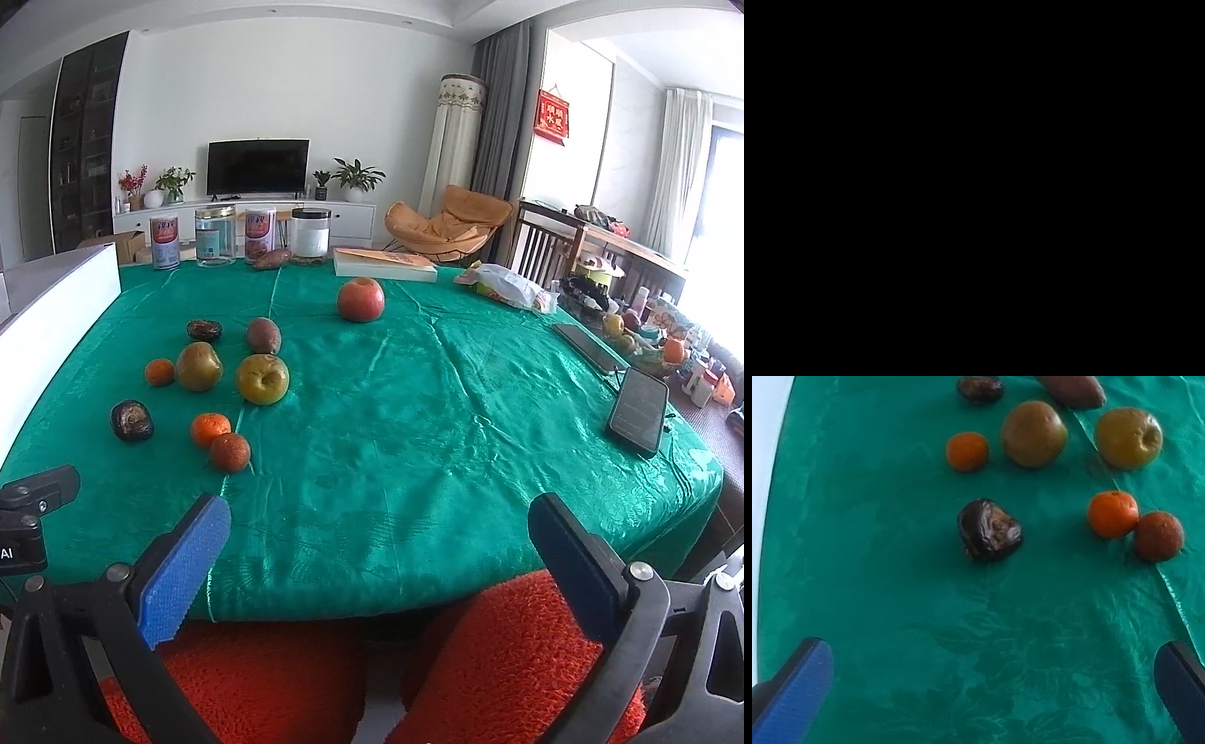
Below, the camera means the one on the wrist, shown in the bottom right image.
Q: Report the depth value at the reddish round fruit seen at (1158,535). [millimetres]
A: 211 mm.
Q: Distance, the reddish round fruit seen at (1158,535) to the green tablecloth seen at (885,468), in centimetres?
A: 21.3 cm.
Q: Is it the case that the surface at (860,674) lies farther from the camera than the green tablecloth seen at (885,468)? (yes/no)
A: No.
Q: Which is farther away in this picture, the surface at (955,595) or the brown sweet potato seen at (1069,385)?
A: The brown sweet potato seen at (1069,385).
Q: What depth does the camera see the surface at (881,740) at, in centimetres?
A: 18.1 cm.
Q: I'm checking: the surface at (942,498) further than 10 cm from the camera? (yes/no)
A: Yes.
